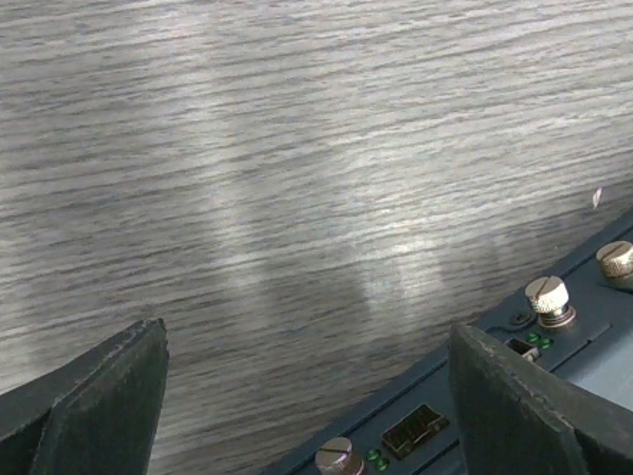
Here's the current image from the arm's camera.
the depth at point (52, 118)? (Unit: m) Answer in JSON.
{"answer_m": 0.142}

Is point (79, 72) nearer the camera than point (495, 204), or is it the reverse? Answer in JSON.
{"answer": "point (79, 72)"}

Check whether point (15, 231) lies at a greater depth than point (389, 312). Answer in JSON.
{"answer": false}

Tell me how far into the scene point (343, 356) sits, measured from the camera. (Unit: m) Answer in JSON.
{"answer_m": 0.170}

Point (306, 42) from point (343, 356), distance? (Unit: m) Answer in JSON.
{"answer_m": 0.084}

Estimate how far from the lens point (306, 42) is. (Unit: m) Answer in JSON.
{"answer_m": 0.159}

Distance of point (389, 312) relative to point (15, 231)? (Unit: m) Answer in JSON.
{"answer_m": 0.098}

